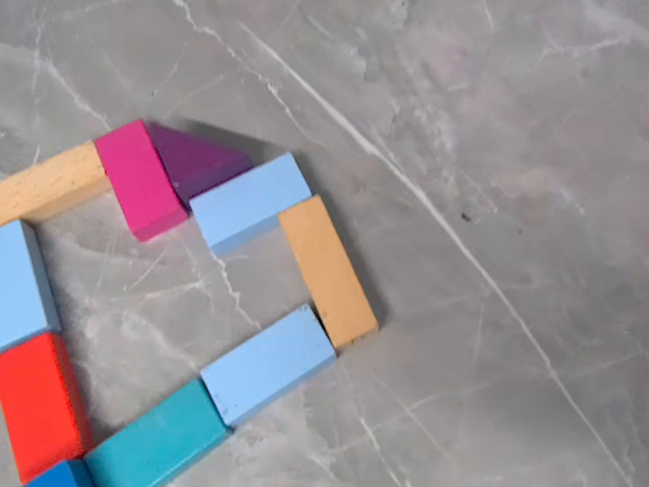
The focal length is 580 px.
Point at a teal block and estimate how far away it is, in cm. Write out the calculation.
Pixel: (133, 464)
Opposite edges: (137, 420), (175, 476)
Apparent span = sqrt((175 - 137)^2 + (476 - 420)^2) = 68 px
Actual span: about 3.1 cm
Depth = focal length * actual span / apparent span = 580 * 3.1 / 68 = 26.4 cm
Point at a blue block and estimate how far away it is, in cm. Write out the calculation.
Pixel: (287, 354)
Opposite edges: (214, 401), (323, 329)
Apparent span = sqrt((323 - 214)^2 + (401 - 329)^2) = 131 px
Actual span: about 6.2 cm
Depth = focal length * actual span / apparent span = 580 * 6.2 / 131 = 27.5 cm
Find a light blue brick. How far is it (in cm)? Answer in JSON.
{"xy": [8, 265], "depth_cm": 30.0}
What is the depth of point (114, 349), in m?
0.30
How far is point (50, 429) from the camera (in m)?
0.27
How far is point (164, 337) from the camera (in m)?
0.30
